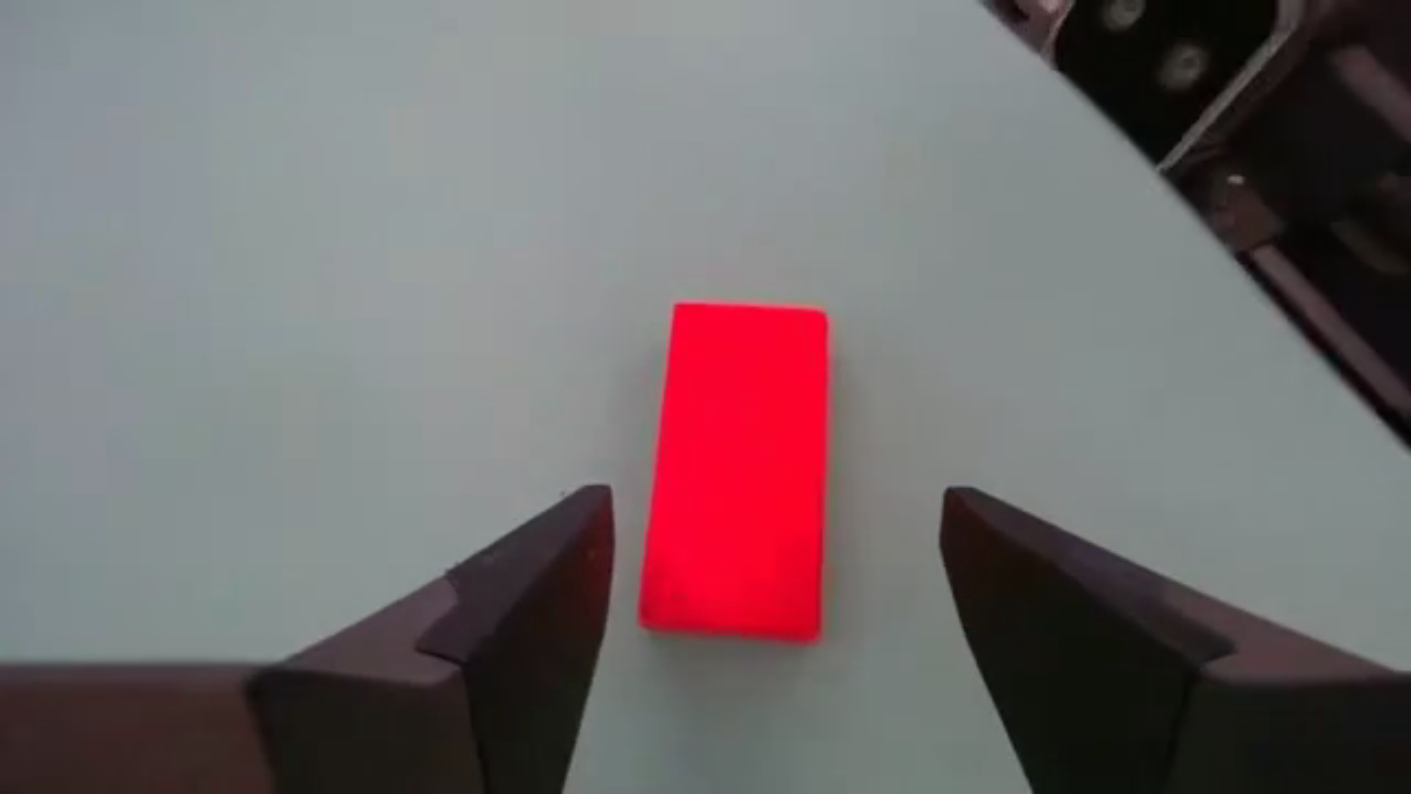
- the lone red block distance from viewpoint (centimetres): 13
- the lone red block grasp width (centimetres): 3
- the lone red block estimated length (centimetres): 6
